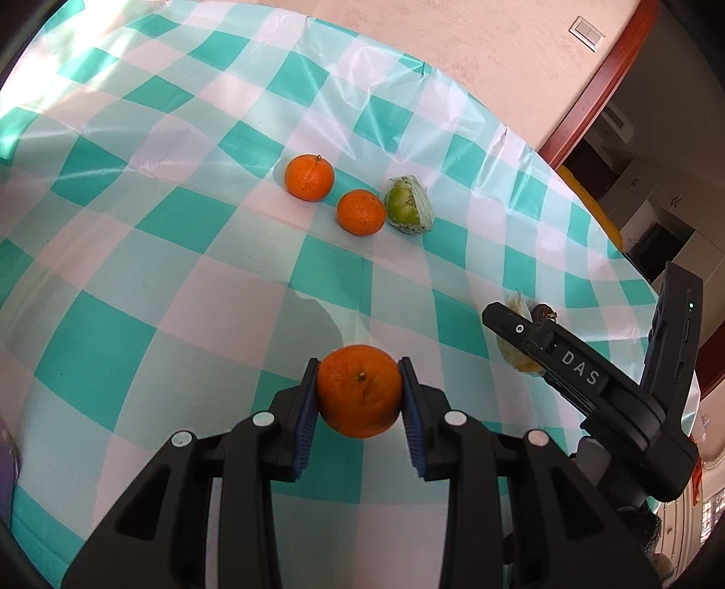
How long would a straight line from the orange tangerine at [360, 385] to the spot at [467, 289] be? Reply in plain English.
Measured in 3D, the distance from the orange tangerine at [360, 385] to the spot at [467, 289] is 20.9 cm.

Tell me which of the orange tangerine at [360, 385] and the spot at [266, 325] sits nearer to the lens. Reply in plain English.
For the orange tangerine at [360, 385] versus the spot at [266, 325], closer to the camera is the orange tangerine at [360, 385].

what depth is the spot at [347, 492] at
Reply in plain English.
Relative to the camera, the spot at [347, 492] sits at a depth of 10.5 cm.

How much distance separates the camera from the spot at [283, 178]? Reply in plain English.
The spot at [283, 178] is at a depth of 23.5 cm.

Could you estimate how far the spot at [329, 398] is from the camera? Reply in plain English.
The distance between the camera and the spot at [329, 398] comes out to 9.7 cm.

Which is farther out, the spot at [302, 426] or the spot at [467, 289]? Reply in plain English.
Measured from the camera, the farther of the spot at [302, 426] and the spot at [467, 289] is the spot at [467, 289].

So how far away from us is the spot at [322, 404] in this picture? Reply in plain English.
The depth at the spot at [322, 404] is 10.0 cm.

Can you measure the spot at [302, 426] to the spot at [322, 404]? Reply in plain English.
The actual distance between the spot at [302, 426] and the spot at [322, 404] is close to 2.3 cm.

